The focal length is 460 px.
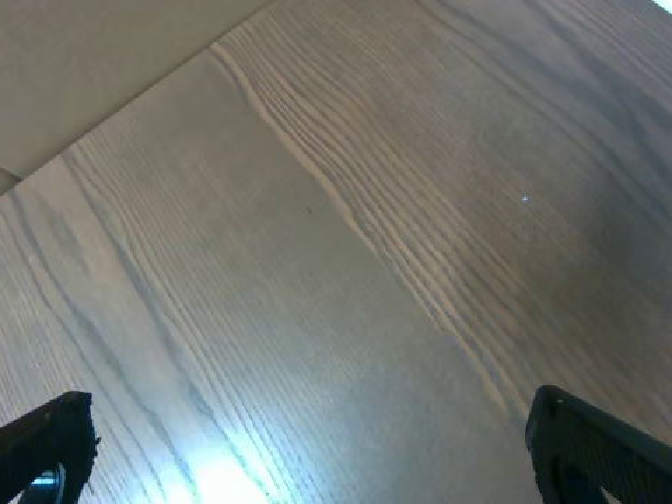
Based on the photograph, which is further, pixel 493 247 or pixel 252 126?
pixel 252 126

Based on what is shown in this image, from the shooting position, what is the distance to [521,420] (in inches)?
13.92

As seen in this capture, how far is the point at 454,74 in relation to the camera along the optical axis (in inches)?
17.38

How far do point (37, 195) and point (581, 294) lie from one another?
51.7 cm

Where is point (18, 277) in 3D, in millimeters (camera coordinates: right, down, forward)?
(-312, 25, 421)

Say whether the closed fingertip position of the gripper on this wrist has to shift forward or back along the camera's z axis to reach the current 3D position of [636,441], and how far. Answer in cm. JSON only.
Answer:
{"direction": "back", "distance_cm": 2.2}

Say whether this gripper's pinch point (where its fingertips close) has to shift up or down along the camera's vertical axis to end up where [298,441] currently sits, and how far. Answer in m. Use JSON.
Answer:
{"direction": "down", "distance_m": 0.117}

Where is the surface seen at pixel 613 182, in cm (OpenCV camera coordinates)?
(23.3, -5.8, 39.9)

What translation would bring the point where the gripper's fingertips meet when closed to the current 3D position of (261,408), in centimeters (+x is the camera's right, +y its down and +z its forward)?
(-5.4, 9.4, 27.5)

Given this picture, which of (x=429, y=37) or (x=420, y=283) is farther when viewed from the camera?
(x=429, y=37)

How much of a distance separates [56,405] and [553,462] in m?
0.096

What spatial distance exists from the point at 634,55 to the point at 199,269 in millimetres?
440

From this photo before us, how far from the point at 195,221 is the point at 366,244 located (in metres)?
0.162

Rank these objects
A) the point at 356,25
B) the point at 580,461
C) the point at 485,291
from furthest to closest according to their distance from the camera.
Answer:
the point at 356,25
the point at 485,291
the point at 580,461

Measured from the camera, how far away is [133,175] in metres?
0.441

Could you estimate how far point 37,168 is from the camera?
45.6 cm

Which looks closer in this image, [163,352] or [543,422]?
[543,422]

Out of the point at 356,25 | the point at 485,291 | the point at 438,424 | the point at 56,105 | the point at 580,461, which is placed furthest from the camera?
the point at 356,25

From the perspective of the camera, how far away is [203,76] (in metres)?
0.468

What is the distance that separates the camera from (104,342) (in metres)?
0.396

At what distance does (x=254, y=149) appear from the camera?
43.8cm

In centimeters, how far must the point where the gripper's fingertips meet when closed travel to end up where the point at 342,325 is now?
29.0

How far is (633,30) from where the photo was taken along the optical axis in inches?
17.21

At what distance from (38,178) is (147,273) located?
172 millimetres

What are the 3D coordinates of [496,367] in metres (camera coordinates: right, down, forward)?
(0.125, 0.091, 0.365)

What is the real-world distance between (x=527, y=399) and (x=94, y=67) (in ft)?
1.575

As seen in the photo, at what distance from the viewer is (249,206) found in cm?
42.1
